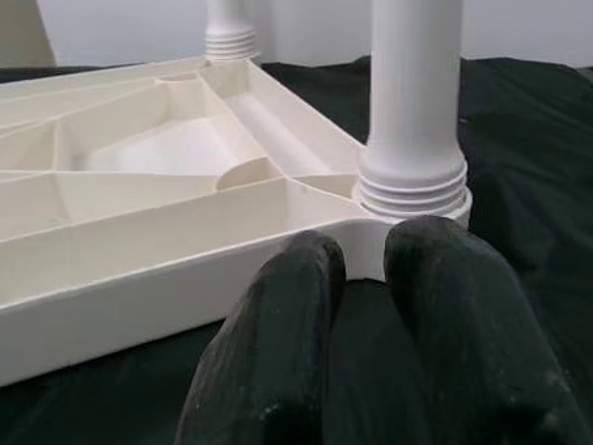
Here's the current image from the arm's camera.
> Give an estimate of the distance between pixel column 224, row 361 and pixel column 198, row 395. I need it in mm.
5 mm
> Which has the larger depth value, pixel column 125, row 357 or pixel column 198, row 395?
pixel column 125, row 357
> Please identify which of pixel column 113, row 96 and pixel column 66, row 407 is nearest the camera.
pixel column 66, row 407
